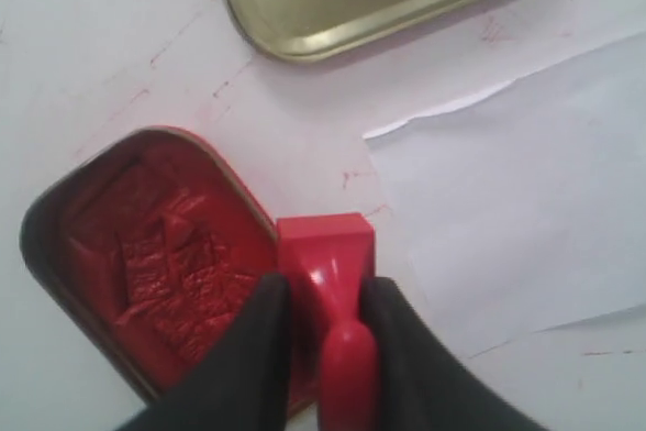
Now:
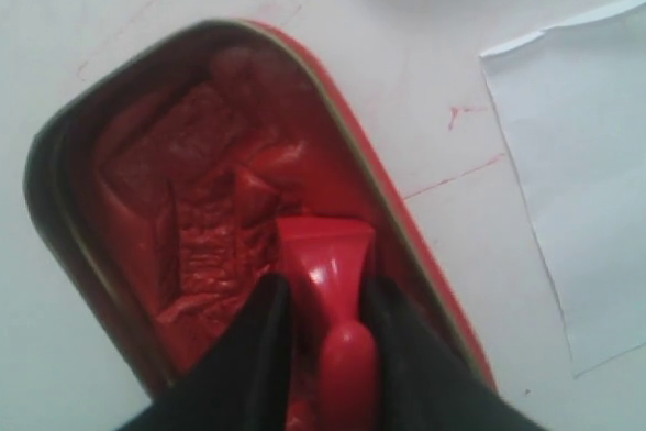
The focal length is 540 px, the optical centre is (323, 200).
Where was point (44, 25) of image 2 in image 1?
[51, 126]
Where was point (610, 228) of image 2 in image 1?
[468, 258]
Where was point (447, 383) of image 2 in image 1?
on the gripper
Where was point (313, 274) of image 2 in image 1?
moved
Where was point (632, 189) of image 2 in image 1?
[483, 230]
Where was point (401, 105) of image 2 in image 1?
[306, 173]
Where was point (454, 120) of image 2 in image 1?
[346, 182]
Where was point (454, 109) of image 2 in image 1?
[346, 174]
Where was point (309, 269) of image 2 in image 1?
moved
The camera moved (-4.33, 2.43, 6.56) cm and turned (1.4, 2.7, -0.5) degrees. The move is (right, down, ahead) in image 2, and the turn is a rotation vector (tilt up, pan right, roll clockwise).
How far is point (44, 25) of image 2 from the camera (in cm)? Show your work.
Same point in image 1: (51, 126)
Lens distortion: small
Without the rotation = (51, 126) rotated by (-1.4, -2.7, 0.5) degrees = (20, 135)
Parallax in y = 135 - 25 = 110 px
Pixels from centre = 135 - 200 = -65 px
Depth = (focal length * move down - pixels from centre * move ahead) / parallax = (540 * 2.43 - (-65) * 6.56) / 110 = (1312.2 - (-426.4)) / 110 = 1738.6 / 110 = 15.8 cm
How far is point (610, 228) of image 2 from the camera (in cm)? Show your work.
Same point in image 1: (468, 258)
Lens distortion: small
Without the rotation = (468, 258) rotated by (-1.4, -2.7, 0.5) degrees = (441, 272)
Parallax in x = 441 - 610 = -169 px
Pixels from centre = 441 - 323 = 118 px
Depth = (focal length * move right - pixels from centre * move ahead) / parallax = (540 * (-4.33) - 118 * 6.56) / (-169) = (-2338.2 - 774.08) / (-169) = -3112.28 / (-169) = 18.4 cm
